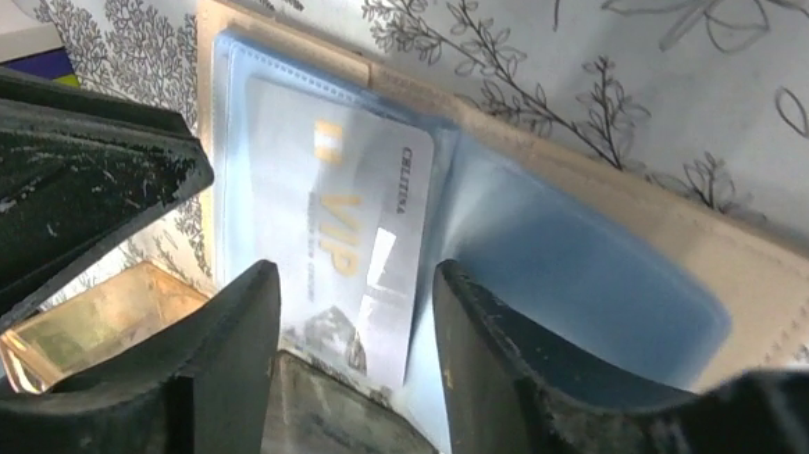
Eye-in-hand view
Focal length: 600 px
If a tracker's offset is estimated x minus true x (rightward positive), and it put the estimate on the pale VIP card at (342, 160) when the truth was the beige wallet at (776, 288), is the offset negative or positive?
negative
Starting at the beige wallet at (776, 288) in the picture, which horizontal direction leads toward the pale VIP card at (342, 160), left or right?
left
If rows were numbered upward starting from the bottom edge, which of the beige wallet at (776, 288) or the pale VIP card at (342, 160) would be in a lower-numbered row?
the beige wallet
